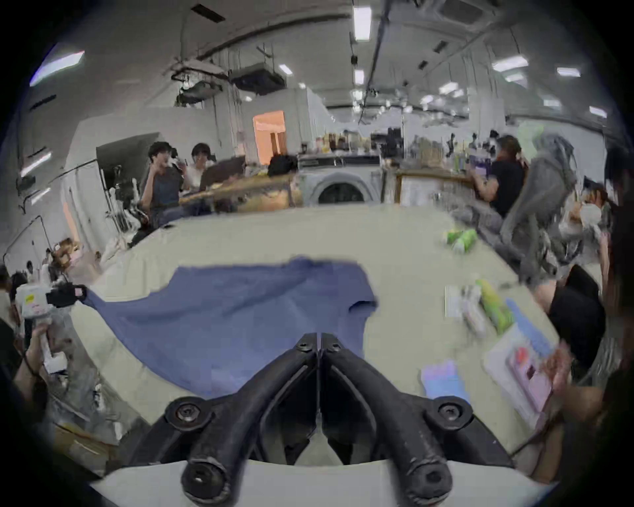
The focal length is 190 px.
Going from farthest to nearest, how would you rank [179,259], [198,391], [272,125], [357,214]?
[272,125] > [357,214] > [179,259] > [198,391]

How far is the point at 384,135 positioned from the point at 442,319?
27.676 feet

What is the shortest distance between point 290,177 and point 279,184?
122 millimetres

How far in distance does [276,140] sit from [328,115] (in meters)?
2.721

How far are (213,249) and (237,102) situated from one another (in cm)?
670.7

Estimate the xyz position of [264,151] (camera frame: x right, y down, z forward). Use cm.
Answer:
(-178.5, -351.7, 568.3)

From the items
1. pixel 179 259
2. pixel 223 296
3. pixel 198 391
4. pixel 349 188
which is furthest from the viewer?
pixel 349 188

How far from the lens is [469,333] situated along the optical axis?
0.274m

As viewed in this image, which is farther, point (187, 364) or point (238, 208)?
point (238, 208)

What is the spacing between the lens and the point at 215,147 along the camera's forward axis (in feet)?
16.076

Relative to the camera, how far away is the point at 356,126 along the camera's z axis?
21.200 feet

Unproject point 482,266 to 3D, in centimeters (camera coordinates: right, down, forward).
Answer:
(51.9, 4.0, 43.7)

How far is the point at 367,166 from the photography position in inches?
46.71

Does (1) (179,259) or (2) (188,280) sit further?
(1) (179,259)

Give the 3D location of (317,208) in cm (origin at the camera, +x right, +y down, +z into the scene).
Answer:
(0.3, -25.5, 104.2)

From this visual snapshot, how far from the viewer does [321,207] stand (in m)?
1.046

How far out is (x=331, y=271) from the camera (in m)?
0.482

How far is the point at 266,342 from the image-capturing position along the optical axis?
1.095 feet

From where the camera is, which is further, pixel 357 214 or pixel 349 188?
pixel 349 188

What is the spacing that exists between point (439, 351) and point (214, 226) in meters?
1.131

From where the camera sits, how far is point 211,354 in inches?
12.00

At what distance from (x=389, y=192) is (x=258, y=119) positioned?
6038mm

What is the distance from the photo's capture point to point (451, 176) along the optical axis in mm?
1047
